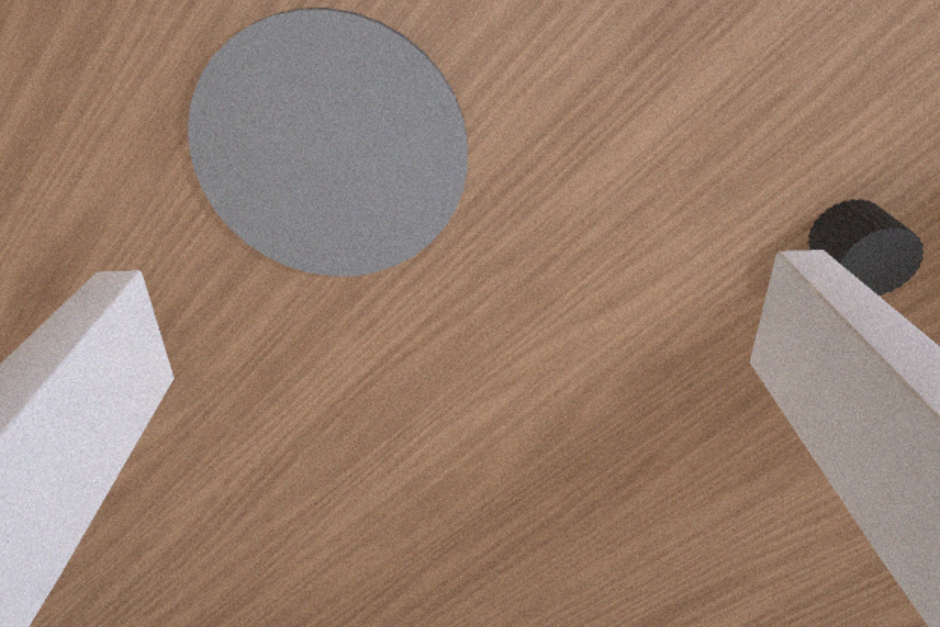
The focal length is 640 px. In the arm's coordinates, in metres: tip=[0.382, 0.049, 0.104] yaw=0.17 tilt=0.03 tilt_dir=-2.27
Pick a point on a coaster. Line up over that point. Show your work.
Coaster: pixel (329, 141)
Going straight down, the gripper lands at: (459, 105)
Error right in the picture: about -0.044 m
Error up in the picture: about -0.010 m
Picture right, in the arm's axes = (cos(yaw), sin(yaw)) = (cos(0.17), sin(0.17)) = (0.986, 0.169)
Picture up, in the arm's axes = (-sin(yaw), cos(yaw)) = (-0.169, 0.986)
Move = error right * picture right + error up * picture up = -0.044 * (0.986, 0.169) + (-0.010) * (-0.169, 0.986) = (-0.042, -0.017) m
New position = tip + move = (0.382, 0.049) + (-0.042, -0.017) = (0.340, 0.032) m
Distance to move = sqrt((-0.042)^2 + (-0.017)^2) = 0.045 m
Lined up to begin with (within 0.02 m)? 0.045 >= 0.02, so no
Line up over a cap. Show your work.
Cap: pixel (868, 244)
Going straight down, the gripper lands at: (459, 105)
Error right in the picture: about 0.133 m
Error up in the picture: about -0.043 m
Picture right, in the arm's axes = (cos(yaw), sin(yaw)) = (cos(0.17), sin(0.17)) = (0.986, 0.169)
Picture up, in the arm's axes = (-sin(yaw), cos(yaw)) = (-0.169, 0.986)
Move = error right * picture right + error up * picture up = 0.133 * (0.986, 0.169) + (-0.043) * (-0.169, 0.986) = (0.138, -0.020) m
New position = tip + move = (0.382, 0.049) + (0.138, -0.020) = (0.520, 0.029) m
Distance to move = sqrt(0.138^2 + (-0.020)^2) = 0.139 m
Lined up to begin with (within 0.02 m)? 0.139 >= 0.02, so no
